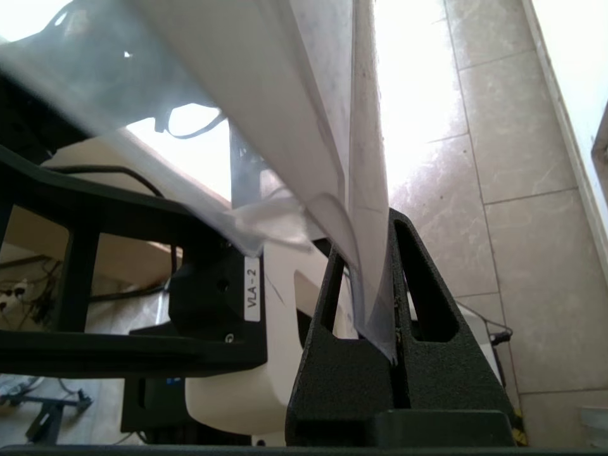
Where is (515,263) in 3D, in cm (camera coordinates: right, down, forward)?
(63.8, 10.5, 119.3)

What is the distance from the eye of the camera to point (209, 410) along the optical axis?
24.9 cm

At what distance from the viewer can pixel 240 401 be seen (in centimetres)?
24.0

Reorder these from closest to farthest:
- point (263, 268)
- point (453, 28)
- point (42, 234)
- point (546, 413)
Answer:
point (263, 268), point (546, 413), point (42, 234), point (453, 28)

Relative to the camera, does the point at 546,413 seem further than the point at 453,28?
No

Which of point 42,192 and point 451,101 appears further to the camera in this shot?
point 451,101

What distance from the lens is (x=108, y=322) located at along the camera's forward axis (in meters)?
1.774

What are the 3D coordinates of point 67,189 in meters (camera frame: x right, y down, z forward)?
(-0.114, -0.019, 0.209)

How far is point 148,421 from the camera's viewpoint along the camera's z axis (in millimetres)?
469

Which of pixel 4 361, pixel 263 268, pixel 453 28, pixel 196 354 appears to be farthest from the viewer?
pixel 453 28

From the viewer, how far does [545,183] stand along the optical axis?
4.044 ft

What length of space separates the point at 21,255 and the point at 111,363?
90.51 inches

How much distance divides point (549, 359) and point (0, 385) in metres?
1.978

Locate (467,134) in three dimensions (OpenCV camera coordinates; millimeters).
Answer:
(578, -334, 1419)

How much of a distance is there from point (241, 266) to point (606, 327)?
3.848 ft

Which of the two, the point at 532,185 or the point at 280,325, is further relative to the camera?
the point at 532,185

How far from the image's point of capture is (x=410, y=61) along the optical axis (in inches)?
65.35

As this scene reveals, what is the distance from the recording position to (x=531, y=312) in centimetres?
112.8

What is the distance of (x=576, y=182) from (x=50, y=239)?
5.329 ft

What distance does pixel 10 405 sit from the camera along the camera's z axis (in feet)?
5.622

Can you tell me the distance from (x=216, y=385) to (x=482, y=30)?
172.9 centimetres

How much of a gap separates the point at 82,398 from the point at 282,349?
1.743 m

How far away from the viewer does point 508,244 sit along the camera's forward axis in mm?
1222
